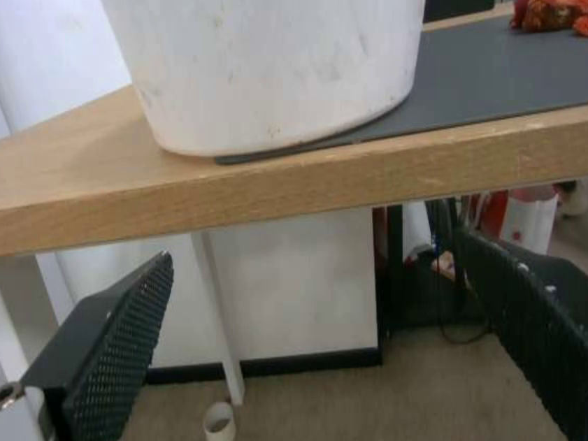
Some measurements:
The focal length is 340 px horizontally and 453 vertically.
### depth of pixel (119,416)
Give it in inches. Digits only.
3.3

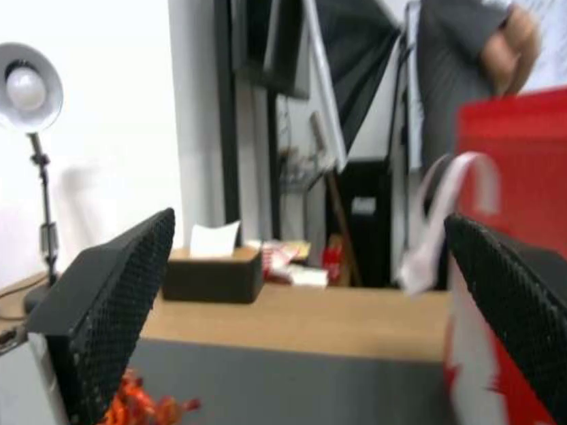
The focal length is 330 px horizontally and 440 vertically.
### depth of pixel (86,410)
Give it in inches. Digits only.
2.8

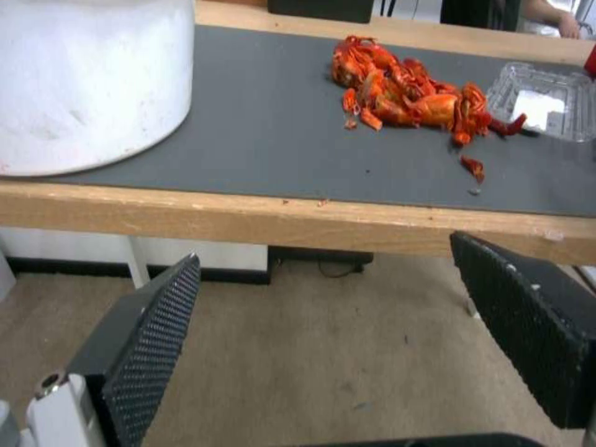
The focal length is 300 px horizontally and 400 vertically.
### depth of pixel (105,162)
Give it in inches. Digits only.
8.4

